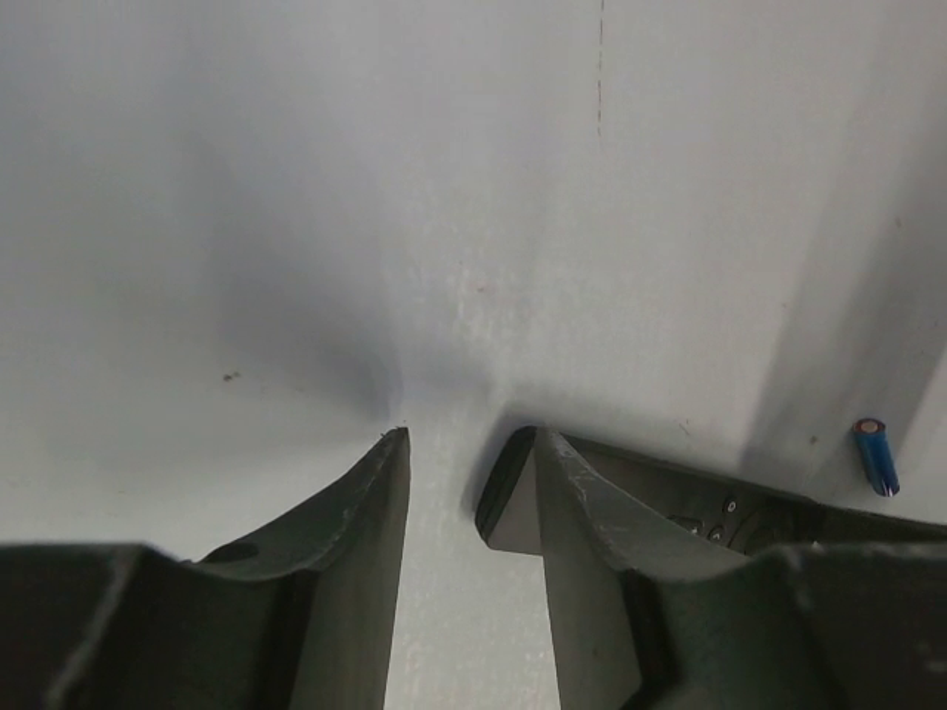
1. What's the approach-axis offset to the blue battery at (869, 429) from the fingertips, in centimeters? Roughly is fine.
4 centimeters
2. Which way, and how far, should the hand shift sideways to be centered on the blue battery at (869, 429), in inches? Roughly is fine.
6 inches right
